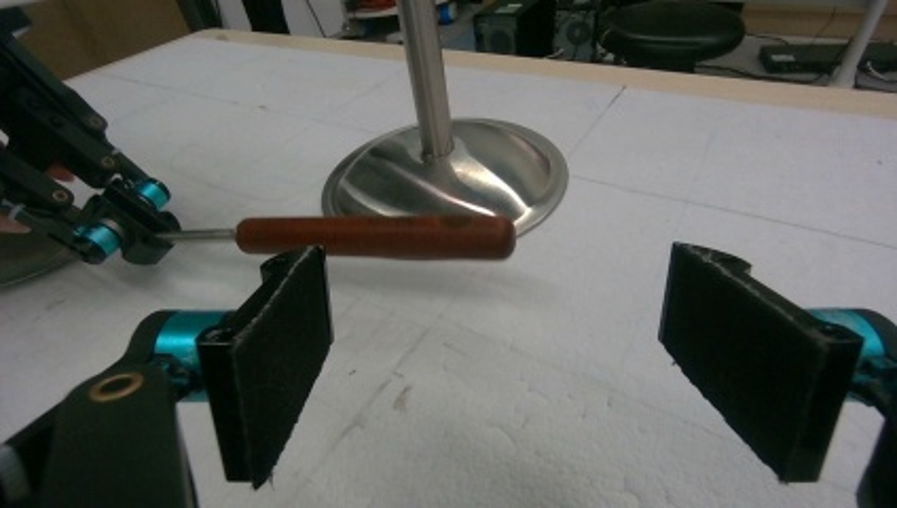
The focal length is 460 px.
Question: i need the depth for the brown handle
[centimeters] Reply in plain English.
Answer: The estimated depth of the brown handle from the camera is 18.4 cm.

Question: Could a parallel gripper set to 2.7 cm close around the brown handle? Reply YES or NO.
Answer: YES.

